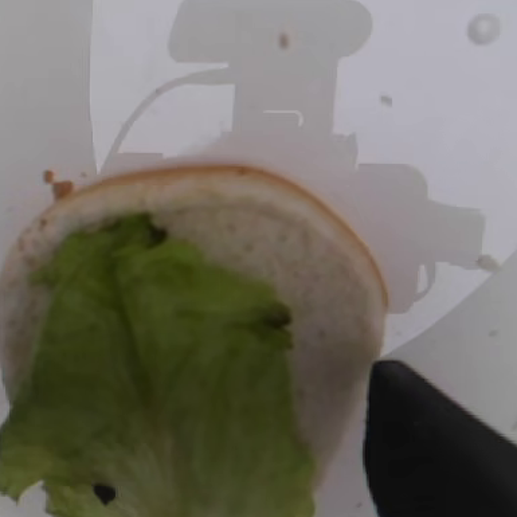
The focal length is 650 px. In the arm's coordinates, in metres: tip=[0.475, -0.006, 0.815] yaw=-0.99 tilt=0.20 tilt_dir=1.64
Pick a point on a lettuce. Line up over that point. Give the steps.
Lettuce: pixel (152, 420)
Where the gripper would land: (189, 382)
Error right in the picture: about -0.008 m
Error up in the picture: about -0.013 m
Picture right, in the arm's axes = (cos(yaw), sin(yaw)) = (cos(-0.99), sin(-0.99)) = (0.549, -0.836)
Picture up, in the arm's axes = (-sin(yaw), cos(yaw)) = (0.836, 0.549)
Move = error right * picture right + error up * picture up = -0.008 * (0.549, -0.836) + (-0.013) * (0.836, 0.549) = (-0.015, 0.000) m
Goal = tip + move = (0.475, -0.006) + (-0.015, 0.000) = (0.460, -0.006) m
Length of the move = sqrt((-0.015)^2 + 0.000^2) = 0.015 m
Lined up before moving (within 0.02 m)? 0.015 < 0.02, so yes
